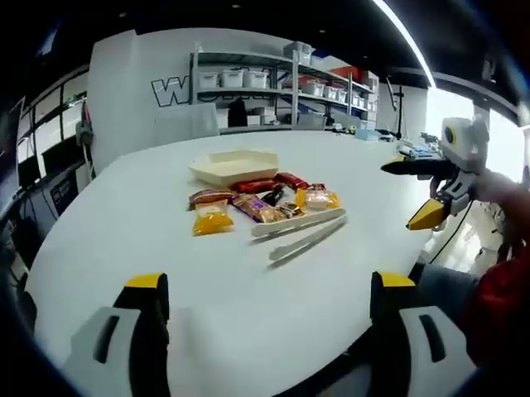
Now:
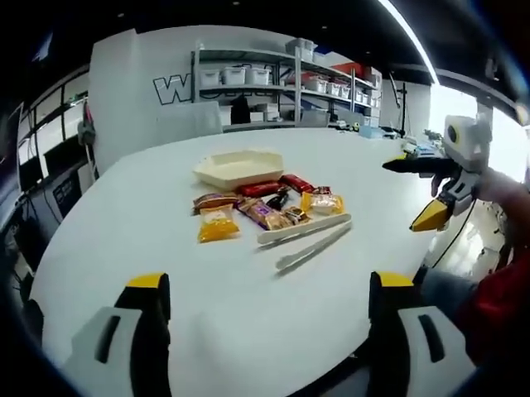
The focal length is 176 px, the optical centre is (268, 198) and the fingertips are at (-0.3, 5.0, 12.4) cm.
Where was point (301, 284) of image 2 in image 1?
[296, 275]
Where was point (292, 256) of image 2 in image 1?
[286, 247]
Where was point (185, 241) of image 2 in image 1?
[180, 235]
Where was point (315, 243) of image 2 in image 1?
[310, 236]
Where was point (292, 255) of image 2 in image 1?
[286, 246]
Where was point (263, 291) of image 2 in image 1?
[257, 284]
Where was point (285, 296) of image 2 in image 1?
[279, 288]
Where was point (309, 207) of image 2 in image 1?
[304, 202]
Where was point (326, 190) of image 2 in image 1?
[321, 187]
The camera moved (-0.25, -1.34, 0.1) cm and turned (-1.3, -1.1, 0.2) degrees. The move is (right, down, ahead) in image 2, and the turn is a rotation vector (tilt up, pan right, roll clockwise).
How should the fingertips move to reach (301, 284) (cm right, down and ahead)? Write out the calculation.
Match in image 1: (296, 275)
Lens distortion: too large to triangulate
Depth ≈ 15.8 cm
Right of the camera ≈ 3.3 cm
Down from the camera ≈ 8.5 cm
Offset = (right, down, depth) - fingertips = (3.3, 8.5, 15.8) - (-0.3, 5.0, 12.4) = (3.6, 3.5, 3.4) cm
Would the fingertips close on that exact spot? no
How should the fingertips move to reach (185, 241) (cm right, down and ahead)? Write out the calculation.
Match in image 1: (180, 235)
Lens distortion: too large to triangulate
Depth ≈ 20.9 cm
Right of the camera ≈ -11.0 cm
Down from the camera ≈ 5.7 cm
Offset = (right, down, depth) - fingertips = (-11.0, 5.7, 20.9) - (-0.3, 5.0, 12.4) = (-10.7, 0.7, 8.5) cm
Would the fingertips close on that exact spot? no
